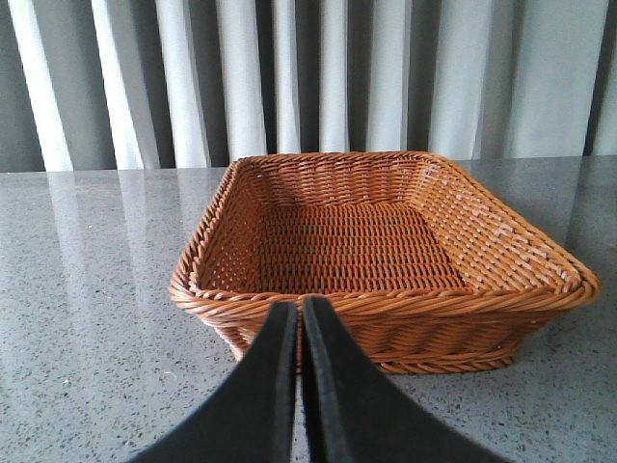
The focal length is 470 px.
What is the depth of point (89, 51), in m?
0.731
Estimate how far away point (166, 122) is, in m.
0.781
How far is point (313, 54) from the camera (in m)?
0.749
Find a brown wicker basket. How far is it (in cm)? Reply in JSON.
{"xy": [438, 277], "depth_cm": 38.9}
